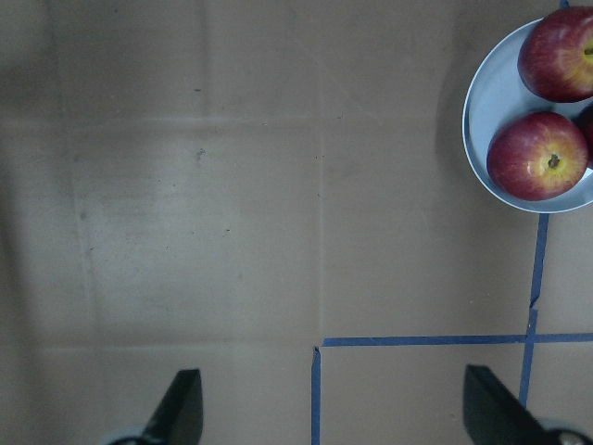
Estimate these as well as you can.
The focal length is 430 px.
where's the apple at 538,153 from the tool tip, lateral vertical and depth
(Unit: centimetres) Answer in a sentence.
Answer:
To touch the apple at 538,153, the robot must shift its gripper 18.9 cm right, 9.8 cm up and 20.8 cm forward.
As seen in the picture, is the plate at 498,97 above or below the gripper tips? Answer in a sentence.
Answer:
In the picture, the plate at 498,97 is above the gripper tips.
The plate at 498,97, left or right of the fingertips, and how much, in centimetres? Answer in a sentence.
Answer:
The arm's lateral step to align the jaws with the plate at 498,97 is 18.0 cm right.
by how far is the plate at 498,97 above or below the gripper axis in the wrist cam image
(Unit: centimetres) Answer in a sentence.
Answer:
Measured in the wrist cam image, the plate at 498,97's vertical distance from the end effector's aim line is 15.5 cm up.
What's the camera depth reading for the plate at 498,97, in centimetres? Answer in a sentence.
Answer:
The scene depth at the plate at 498,97 is 41.2 cm.
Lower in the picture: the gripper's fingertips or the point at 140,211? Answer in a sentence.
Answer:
The gripper's fingertips are lower in the picture.
